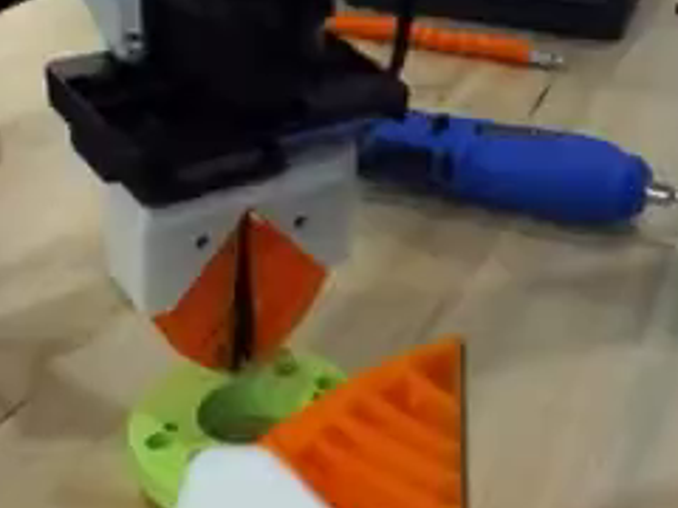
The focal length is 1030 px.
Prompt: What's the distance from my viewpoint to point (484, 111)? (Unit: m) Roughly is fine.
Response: Its depth is about 0.67m.

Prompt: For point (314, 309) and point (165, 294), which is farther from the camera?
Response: Point (314, 309) is farther.

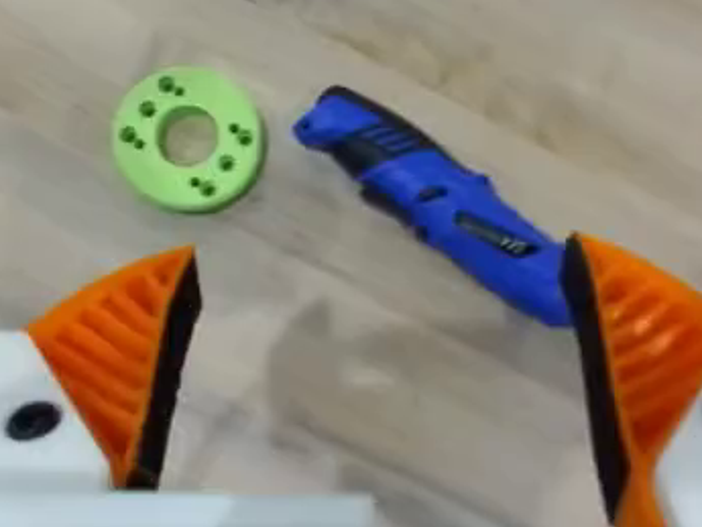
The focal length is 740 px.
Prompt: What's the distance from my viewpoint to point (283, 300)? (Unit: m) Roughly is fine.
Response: Its depth is about 0.46m.

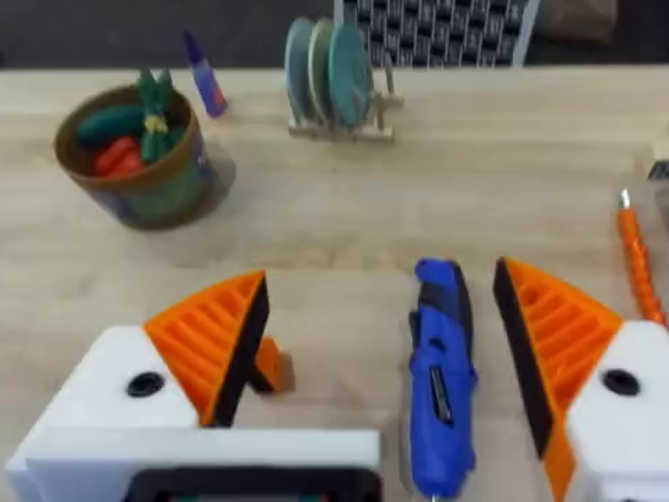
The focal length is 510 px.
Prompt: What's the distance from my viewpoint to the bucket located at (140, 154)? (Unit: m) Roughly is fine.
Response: Its depth is about 0.54m.

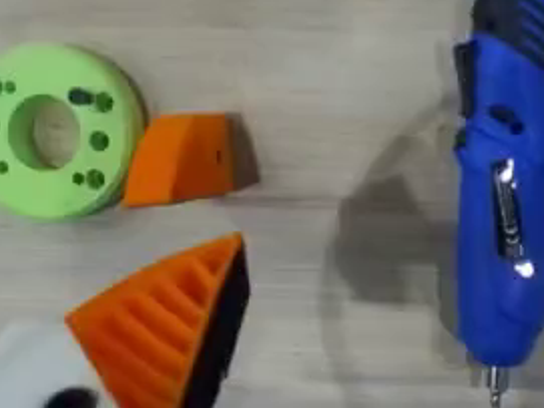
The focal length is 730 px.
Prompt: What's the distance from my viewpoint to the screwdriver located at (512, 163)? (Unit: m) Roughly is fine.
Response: Its depth is about 0.31m.

